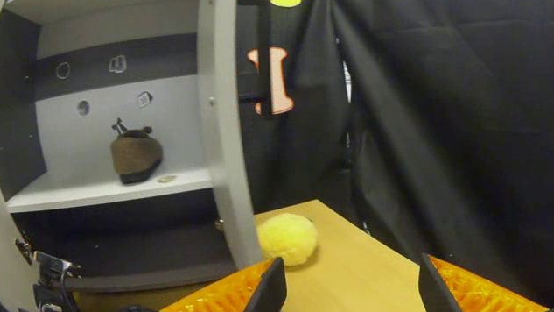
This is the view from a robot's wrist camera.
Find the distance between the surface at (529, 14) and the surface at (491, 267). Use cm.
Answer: 94.5 cm
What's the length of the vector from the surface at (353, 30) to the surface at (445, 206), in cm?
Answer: 89.3 cm
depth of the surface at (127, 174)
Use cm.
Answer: 43.9 cm
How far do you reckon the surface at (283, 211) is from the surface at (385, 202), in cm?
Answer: 41.7 cm
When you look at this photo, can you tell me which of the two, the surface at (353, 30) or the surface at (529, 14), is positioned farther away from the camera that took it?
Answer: the surface at (353, 30)
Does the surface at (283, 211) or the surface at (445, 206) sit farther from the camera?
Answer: the surface at (283, 211)
